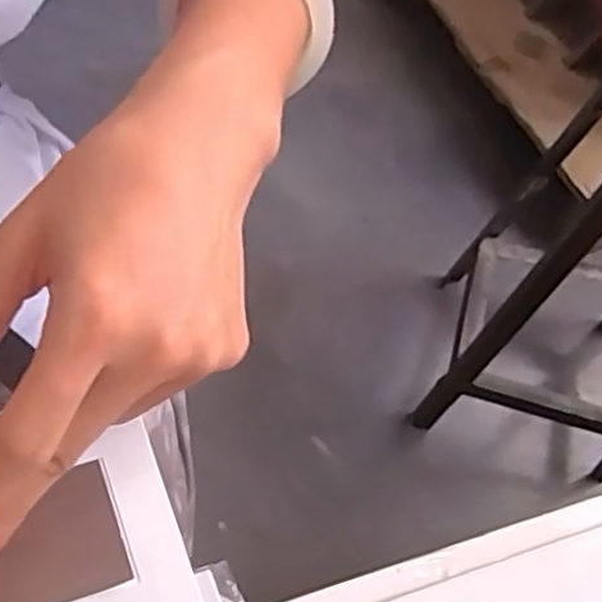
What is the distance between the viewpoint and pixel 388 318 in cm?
140.1

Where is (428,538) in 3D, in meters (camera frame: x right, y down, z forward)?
(0.176, 0.332, 1.075)

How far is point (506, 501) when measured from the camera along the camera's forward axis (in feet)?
3.835

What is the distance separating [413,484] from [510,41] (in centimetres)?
83.5

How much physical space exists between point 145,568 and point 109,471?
0.128 feet

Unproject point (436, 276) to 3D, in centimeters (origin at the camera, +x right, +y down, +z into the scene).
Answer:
(22.4, -3.1, 141.0)

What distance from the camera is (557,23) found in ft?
4.990

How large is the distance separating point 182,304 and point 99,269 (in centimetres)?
2.8

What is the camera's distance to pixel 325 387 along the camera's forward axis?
1.243 m

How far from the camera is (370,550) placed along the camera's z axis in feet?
3.410

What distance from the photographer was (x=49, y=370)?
0.213m

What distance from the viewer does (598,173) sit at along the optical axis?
135.3cm

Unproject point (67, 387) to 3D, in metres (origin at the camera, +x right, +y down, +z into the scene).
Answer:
(-0.066, 0.024, 0.213)

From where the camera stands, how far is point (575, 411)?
110.7cm

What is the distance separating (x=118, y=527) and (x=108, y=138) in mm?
129

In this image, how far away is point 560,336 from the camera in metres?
1.357
